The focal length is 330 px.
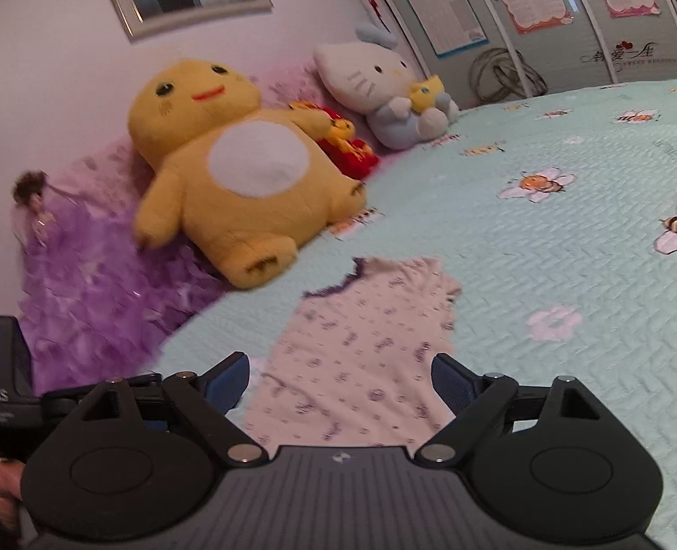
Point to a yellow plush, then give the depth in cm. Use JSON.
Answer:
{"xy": [241, 169], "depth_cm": 63.0}

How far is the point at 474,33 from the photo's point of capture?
5.495 ft

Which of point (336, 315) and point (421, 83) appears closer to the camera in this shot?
point (336, 315)

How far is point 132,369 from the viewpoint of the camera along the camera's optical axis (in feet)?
1.591

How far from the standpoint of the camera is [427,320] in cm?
29.7

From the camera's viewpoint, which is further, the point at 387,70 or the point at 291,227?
the point at 387,70

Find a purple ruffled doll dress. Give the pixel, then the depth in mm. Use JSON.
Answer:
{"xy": [92, 274], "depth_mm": 555}

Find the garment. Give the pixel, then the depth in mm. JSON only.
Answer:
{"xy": [364, 358], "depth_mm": 297}

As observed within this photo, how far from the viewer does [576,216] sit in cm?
33.4

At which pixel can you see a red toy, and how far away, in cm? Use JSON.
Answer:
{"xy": [351, 142], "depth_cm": 105.6}

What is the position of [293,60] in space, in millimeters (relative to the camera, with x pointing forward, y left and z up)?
(1130, 190, 881)

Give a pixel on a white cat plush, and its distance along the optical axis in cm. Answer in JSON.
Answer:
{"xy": [386, 94], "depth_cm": 109.4}

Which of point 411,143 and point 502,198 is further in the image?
point 411,143

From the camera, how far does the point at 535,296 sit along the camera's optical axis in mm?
271

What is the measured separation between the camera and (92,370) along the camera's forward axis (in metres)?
0.448

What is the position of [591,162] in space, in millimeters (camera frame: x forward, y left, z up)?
(420, -437, 197)

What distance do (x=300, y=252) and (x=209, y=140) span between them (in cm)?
32.7

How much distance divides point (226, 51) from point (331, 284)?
3.916 feet

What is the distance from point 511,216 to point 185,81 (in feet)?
2.478

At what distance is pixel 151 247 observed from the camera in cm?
60.5

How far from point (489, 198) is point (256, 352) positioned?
17.10 inches

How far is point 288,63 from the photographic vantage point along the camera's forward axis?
1.106m
